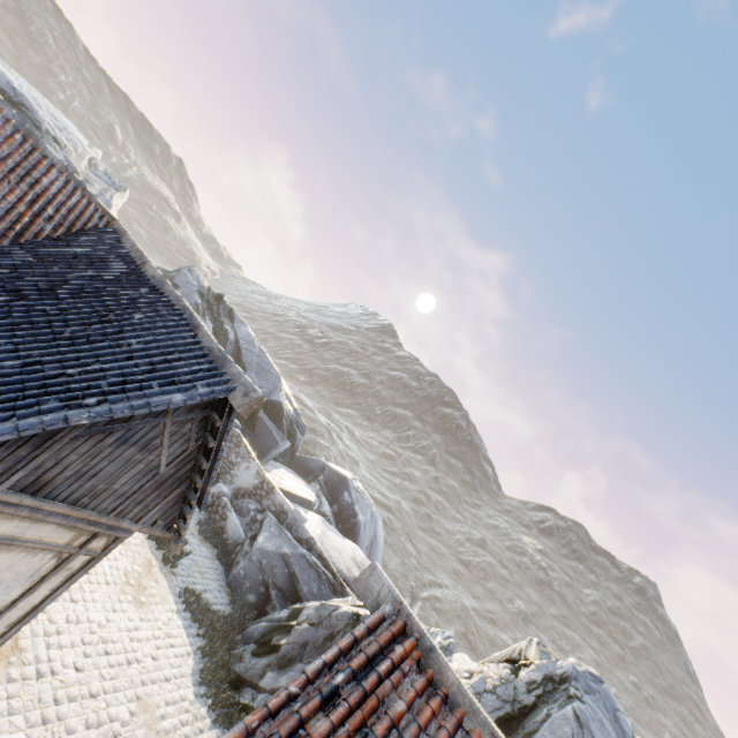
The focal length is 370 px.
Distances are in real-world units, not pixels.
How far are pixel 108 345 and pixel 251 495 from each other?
13876 mm

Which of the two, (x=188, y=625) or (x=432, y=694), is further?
(x=188, y=625)

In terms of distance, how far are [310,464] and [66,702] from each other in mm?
21490

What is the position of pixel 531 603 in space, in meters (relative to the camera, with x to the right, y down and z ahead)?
(26.11, 37.82, 59.47)

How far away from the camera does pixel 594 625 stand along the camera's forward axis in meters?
70.1

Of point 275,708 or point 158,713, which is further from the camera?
point 158,713

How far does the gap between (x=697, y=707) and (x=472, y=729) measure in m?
112

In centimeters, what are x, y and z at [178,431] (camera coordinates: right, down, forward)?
(-296, 97, 572)

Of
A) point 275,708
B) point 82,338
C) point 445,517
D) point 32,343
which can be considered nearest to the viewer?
point 275,708

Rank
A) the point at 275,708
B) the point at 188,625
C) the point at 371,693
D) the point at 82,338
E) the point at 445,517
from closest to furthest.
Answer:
the point at 275,708, the point at 371,693, the point at 82,338, the point at 188,625, the point at 445,517

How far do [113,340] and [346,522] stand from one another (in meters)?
22.2

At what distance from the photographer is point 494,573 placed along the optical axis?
58.8 m

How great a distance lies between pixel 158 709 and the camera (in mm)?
7855

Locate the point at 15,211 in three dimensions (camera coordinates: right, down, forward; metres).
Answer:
(-7.04, -3.14, 7.35)

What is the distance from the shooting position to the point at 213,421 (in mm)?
5812

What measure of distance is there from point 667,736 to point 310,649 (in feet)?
256

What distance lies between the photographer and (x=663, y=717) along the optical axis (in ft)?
194

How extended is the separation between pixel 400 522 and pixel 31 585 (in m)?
47.8

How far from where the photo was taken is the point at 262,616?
13.6 meters

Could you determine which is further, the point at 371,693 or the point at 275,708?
the point at 371,693

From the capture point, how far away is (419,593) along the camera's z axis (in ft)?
130

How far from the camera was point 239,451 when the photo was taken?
18.8m

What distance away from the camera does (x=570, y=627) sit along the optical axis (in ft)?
206
